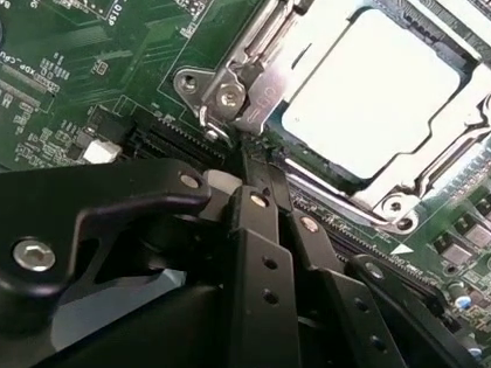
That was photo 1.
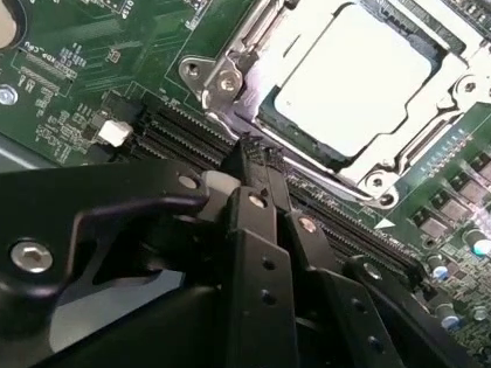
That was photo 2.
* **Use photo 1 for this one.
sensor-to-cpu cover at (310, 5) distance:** 129 mm
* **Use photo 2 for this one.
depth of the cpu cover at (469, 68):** 164 mm
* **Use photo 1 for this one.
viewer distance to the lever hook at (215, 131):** 150 mm
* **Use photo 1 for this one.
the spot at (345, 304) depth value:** 91 mm
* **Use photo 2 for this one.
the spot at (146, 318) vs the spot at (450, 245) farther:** The spot at (450, 245)
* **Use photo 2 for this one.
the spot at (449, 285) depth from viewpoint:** 217 mm
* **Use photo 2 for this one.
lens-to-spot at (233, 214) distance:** 110 mm
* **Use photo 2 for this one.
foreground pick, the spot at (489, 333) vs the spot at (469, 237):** The spot at (469, 237)
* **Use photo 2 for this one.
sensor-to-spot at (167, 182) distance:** 105 mm
